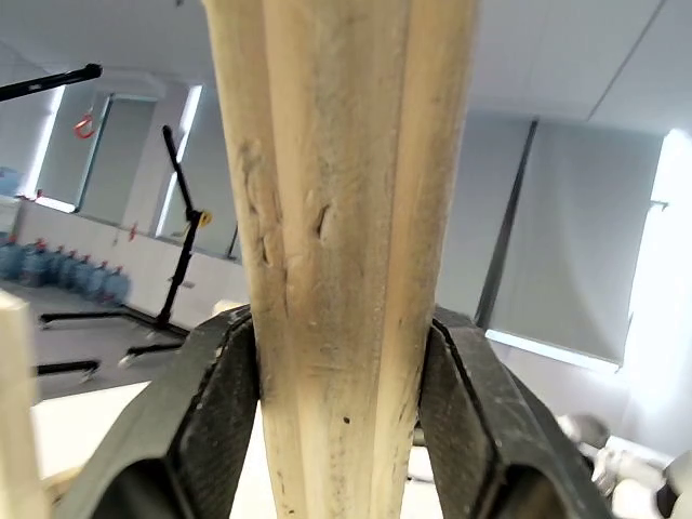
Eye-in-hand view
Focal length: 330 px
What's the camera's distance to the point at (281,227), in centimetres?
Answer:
6.1 cm
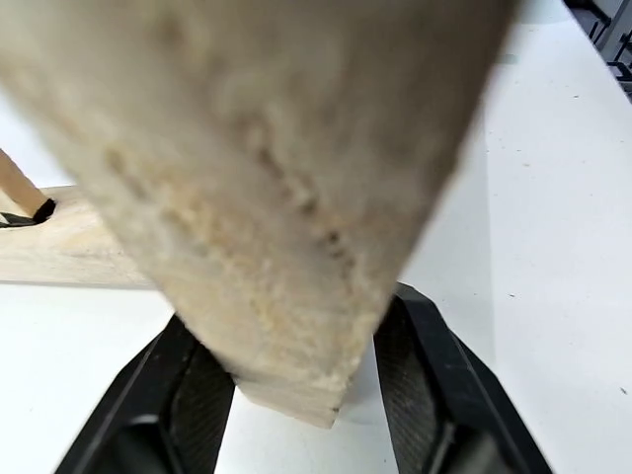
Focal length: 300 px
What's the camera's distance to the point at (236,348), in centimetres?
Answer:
6.3 cm
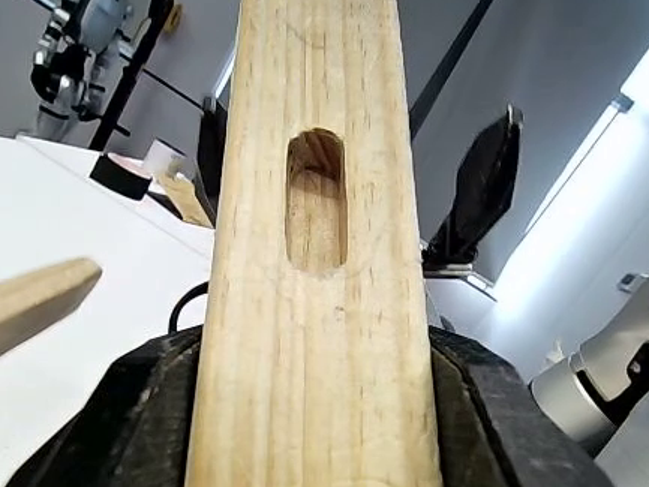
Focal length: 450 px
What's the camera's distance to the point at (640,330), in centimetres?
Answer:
26.4 cm
